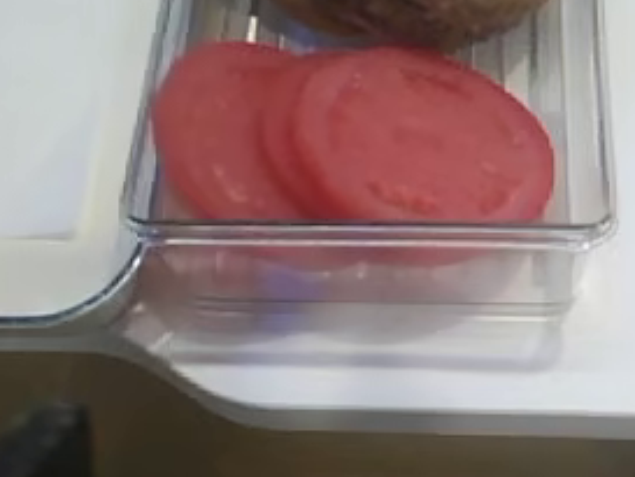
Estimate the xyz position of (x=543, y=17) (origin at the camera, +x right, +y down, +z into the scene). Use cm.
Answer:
(7.7, -7.5, 38.5)

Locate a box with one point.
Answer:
[587,15]

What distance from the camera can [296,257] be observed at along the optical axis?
0.32 m

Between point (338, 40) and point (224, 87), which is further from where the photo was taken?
point (338, 40)

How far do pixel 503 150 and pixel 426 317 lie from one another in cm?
5.6

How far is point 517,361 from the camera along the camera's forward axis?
0.33m

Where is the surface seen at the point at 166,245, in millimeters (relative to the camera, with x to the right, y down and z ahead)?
(-42, 2, 315)

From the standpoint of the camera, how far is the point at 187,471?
1272 millimetres

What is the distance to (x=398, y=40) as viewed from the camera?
1.184 feet

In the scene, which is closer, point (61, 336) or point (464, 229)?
point (464, 229)

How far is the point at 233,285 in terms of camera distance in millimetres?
334

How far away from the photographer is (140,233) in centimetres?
30.7

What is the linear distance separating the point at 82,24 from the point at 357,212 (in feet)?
0.51

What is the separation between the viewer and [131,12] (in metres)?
0.41

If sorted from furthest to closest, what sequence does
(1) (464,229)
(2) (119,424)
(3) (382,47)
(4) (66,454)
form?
(2) (119,424) → (3) (382,47) → (1) (464,229) → (4) (66,454)

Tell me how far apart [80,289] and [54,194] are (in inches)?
2.08

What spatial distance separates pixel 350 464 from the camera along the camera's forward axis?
1258 millimetres
